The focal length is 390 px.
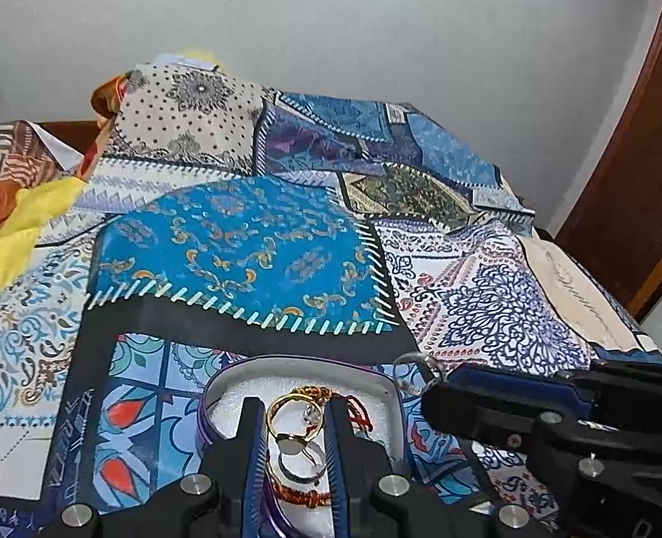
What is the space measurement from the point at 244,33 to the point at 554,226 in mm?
2008

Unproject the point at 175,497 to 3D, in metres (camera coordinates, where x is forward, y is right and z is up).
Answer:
(0.066, -0.032, -0.047)

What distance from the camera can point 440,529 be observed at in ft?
0.198

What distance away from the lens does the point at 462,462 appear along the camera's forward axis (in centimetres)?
16.7

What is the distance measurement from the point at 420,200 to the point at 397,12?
1.167 metres

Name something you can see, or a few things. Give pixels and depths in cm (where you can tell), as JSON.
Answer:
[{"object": "patchwork bedspread", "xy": [245, 258], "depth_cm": 29.0}, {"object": "purple-rimmed white-lined jewelry tray", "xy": [226, 392], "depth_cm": 17.0}, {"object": "silver ring", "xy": [300, 469]}, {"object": "thin wire hoop", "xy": [408, 363]}]

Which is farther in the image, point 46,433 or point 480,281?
point 480,281

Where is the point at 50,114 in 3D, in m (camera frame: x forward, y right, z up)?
(1.148, -1.056, 0.640)

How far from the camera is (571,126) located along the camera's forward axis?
173.0 centimetres

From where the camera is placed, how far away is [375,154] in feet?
2.360

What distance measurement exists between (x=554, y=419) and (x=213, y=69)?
2.391ft

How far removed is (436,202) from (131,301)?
441 mm

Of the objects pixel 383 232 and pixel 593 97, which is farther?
pixel 593 97

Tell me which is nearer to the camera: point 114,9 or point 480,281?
point 480,281

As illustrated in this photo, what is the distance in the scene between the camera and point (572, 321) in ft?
1.041

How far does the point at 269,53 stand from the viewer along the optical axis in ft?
4.207

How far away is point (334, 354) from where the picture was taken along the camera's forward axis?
0.248 metres

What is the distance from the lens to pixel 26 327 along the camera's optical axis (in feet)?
0.624
